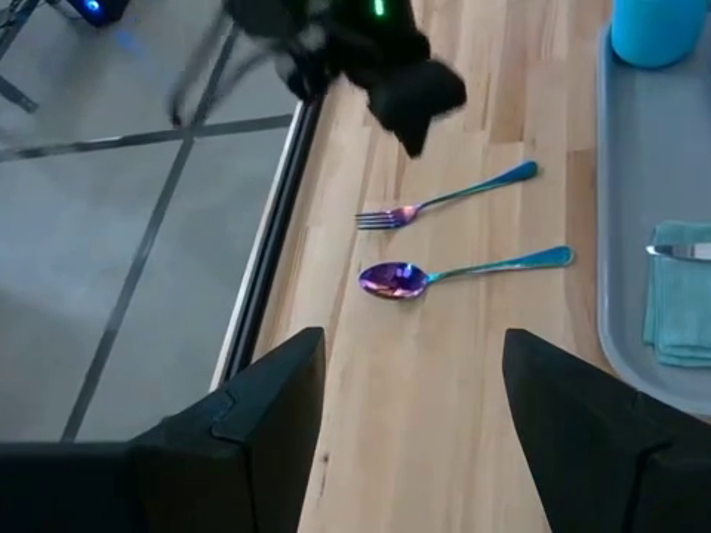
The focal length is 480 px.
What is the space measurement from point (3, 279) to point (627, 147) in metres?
2.70

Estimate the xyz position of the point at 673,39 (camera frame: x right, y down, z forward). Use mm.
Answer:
(309, -221, 448)

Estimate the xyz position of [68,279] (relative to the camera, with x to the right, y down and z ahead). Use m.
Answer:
(-1.247, 0.055, 2.137)

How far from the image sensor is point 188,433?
0.204 ft

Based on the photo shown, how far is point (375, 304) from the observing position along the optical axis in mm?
497

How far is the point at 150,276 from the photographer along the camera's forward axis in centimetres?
193.8

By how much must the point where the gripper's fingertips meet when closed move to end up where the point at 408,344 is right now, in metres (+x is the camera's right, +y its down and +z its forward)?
(0.036, 0.056, 0.355)

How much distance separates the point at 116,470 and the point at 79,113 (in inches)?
126.66

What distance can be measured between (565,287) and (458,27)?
40.1cm

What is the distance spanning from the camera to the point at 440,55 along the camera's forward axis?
0.62 meters

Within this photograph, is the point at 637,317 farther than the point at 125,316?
No

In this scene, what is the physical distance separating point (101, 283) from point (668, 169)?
2.10 meters

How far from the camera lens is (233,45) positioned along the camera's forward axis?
2.45 m

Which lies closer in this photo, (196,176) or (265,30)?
(265,30)

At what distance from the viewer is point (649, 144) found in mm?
451

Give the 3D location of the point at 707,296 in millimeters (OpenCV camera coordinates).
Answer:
(280, 24, 364)

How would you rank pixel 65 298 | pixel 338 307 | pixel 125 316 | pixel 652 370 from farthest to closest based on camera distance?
pixel 65 298 → pixel 125 316 → pixel 338 307 → pixel 652 370

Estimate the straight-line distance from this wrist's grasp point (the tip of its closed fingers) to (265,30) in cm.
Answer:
27.2

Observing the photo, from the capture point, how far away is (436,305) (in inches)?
18.49

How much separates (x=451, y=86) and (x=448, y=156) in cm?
23.2

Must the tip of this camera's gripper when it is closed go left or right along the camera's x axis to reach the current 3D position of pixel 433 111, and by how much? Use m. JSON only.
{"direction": "right", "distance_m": 0.038}

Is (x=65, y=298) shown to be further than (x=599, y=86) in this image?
Yes

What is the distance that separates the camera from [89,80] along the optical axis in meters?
2.85

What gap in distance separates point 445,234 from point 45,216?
252.1cm

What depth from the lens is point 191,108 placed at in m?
2.34

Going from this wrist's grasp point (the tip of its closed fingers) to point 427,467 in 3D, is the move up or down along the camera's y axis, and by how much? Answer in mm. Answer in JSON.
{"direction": "down", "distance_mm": 152}

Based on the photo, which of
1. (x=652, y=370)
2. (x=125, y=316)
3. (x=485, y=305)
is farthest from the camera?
(x=125, y=316)
